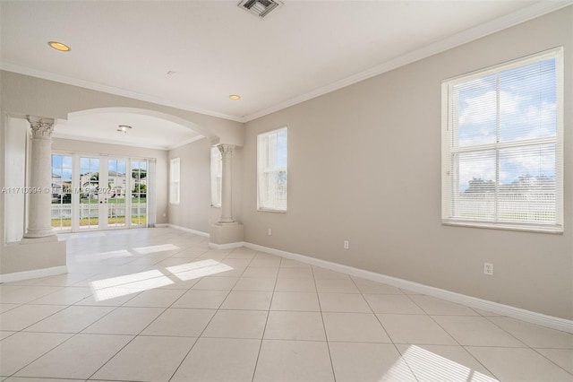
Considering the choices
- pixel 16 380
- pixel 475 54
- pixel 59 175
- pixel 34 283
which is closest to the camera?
pixel 16 380

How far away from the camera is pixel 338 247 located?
12.2 ft

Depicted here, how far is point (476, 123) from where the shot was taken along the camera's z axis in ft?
8.39

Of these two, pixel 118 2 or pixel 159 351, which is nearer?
pixel 159 351

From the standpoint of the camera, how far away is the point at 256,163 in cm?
521

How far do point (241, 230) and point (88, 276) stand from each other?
2.71 meters

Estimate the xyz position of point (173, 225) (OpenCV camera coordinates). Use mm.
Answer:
(-3850, 1172, 8461)

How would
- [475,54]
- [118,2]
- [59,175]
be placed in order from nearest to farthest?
[118,2], [475,54], [59,175]

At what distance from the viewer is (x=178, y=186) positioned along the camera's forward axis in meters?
8.31

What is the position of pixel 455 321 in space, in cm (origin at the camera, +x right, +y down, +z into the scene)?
(151, 117, 223)

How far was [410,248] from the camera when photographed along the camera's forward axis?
9.67ft

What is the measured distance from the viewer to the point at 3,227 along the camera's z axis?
3197 millimetres

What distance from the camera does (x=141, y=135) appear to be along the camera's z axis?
7.15 meters

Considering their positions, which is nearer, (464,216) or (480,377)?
(480,377)

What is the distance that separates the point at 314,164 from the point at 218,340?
283 centimetres

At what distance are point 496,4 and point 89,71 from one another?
462 cm

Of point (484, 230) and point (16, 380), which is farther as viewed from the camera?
point (484, 230)

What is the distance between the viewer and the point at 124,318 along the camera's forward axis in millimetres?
2266

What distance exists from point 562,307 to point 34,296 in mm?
5136

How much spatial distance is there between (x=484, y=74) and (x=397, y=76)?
88 cm

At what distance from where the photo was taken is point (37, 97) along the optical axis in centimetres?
334

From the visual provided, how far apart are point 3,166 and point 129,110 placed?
5.66 ft

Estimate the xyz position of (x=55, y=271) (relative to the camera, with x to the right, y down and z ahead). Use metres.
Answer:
(-3.24, 1.13, 3.50)
